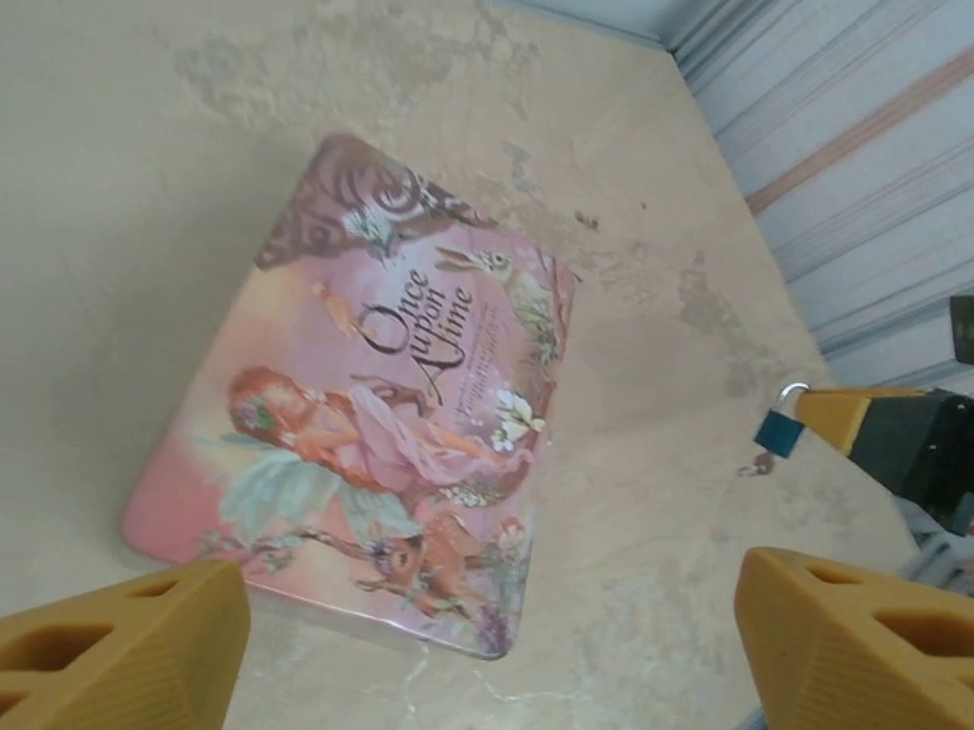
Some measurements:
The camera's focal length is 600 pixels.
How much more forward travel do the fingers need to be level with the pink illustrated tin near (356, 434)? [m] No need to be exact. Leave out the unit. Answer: 0.16
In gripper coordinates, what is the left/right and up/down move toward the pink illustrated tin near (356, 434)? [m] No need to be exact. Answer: left 0.06 / down 0.08
